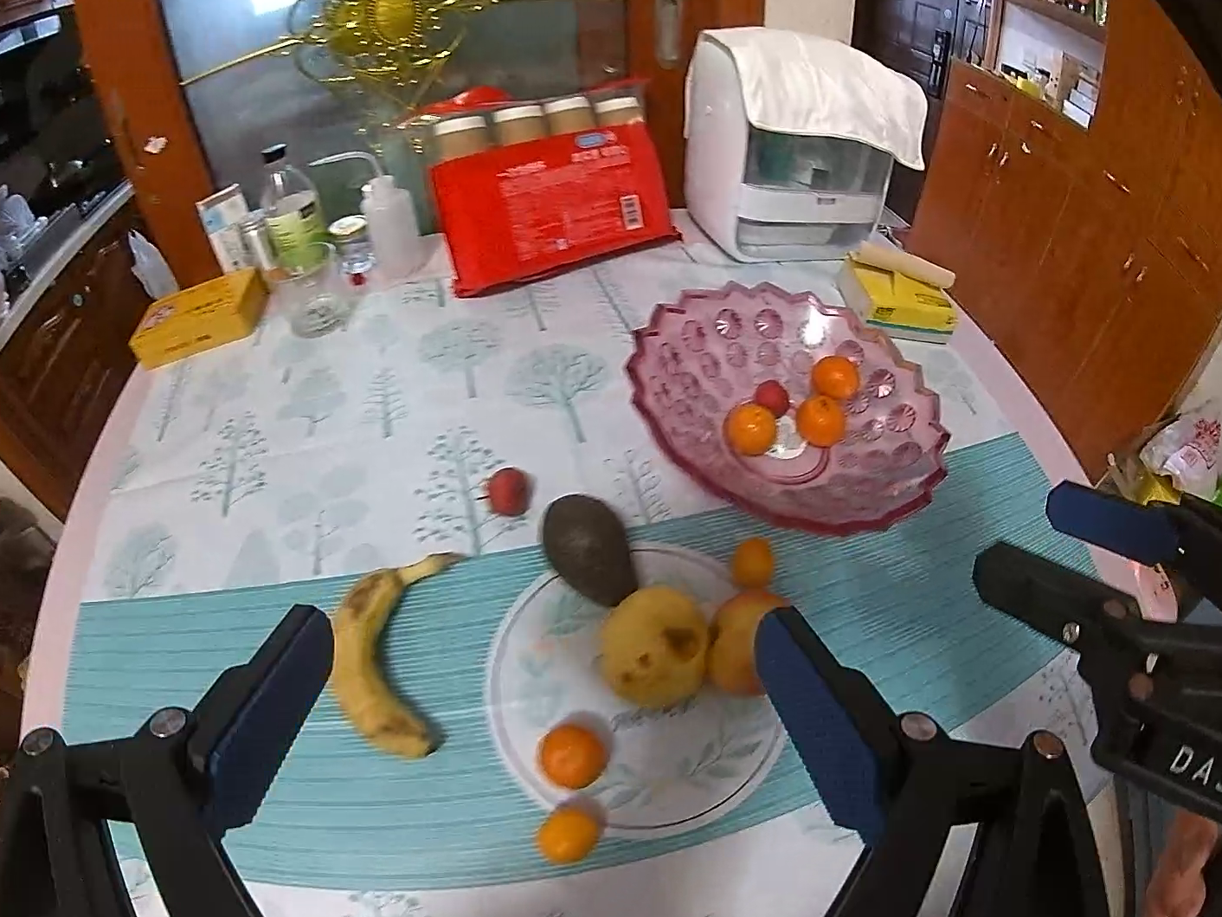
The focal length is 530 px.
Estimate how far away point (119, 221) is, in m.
1.257
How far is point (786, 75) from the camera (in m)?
0.407
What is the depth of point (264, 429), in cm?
47.9
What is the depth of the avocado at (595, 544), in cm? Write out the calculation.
Actual size: about 5.3 cm
Edges: (558, 574), (623, 523)
Apparent size = sqrt((623 - 558)^2 + (574 - 523)^2) = 83 px
Depth = focal length * actual size / apparent size = 530 * 5.3 / 83 = 33.8 cm
